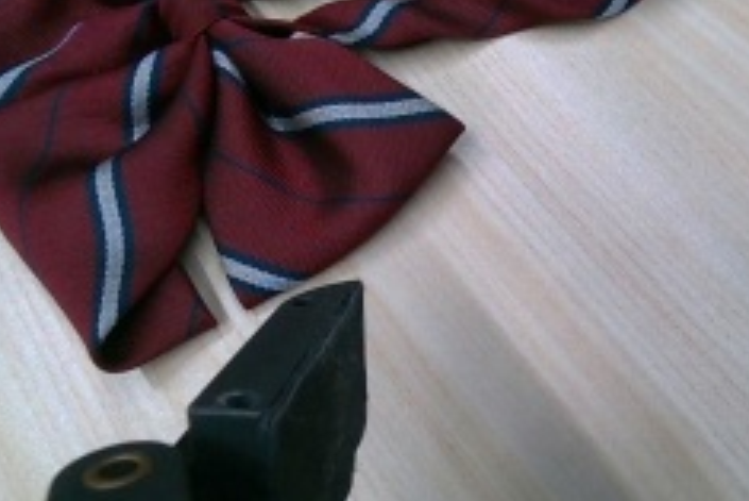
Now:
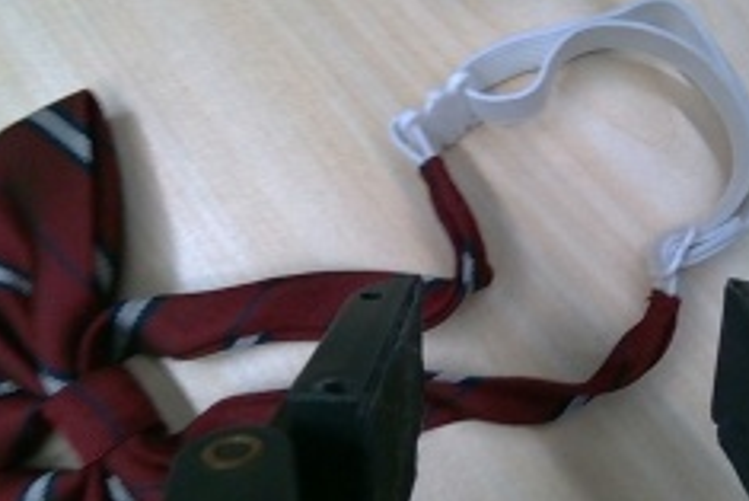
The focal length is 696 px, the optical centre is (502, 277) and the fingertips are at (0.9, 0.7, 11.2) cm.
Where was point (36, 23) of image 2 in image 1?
out of view
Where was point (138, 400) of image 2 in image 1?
[236, 4]
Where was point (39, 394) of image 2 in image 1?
out of view
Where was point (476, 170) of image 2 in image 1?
out of view
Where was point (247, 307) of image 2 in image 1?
out of view
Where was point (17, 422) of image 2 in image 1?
[133, 15]
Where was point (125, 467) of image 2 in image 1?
[227, 32]
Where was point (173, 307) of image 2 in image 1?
out of view
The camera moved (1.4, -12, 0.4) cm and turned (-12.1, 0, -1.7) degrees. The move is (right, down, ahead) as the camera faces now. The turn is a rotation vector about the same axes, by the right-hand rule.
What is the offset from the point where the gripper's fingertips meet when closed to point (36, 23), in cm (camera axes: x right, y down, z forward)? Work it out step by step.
Match in image 1: out of view, so can't triangulate
Estimated depth ~ 15.6 cm
Right of the camera ~ -10.6 cm
Down from the camera ~ -5.7 cm
From the fingertips = (right, down, depth) - fingertips = (-10.6, -5.7, 15.6) - (0.9, 0.7, 11.2) = (-11.5, -6.4, 4.4) cm
If I closed now, would that point be between the fingertips? no
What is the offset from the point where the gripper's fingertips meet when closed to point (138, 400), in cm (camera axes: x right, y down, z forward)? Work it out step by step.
Match in image 1: (236, 4)
Lens distortion: small
Corrected for the turn = (236, 4) rotated by (12.1, 0, 1.7) degrees = (216, -193)
Parallax in y = -193 - 400 = -593 px
Pixels from centre = -193 - 277 = -470 px
Depth = (focal length * move down - pixels from centre * move ahead) / parallax = (696 * (-12) - (-470) * 0.4) / (-593) = (-8352 - (-188)) / (-593) = -8164 / (-593) = 13.8 cm
Right of the camera = (x - centre x) * depth / focal length = (138 - 502) * 13.8 / 696 = -7.2 cm
Down from the camera = (y - centre y) * depth / focal length = (400 - 277) * 13.8 / 696 = 2.4 cm
From the fingertips = (right, down, depth) - fingertips = (-7.2, 2.4, 13.8) - (0.9, 0.7, 11.2) = (-8.1, 1.7, 2.6) cm
If I closed now, would that point be between the fingertips? no
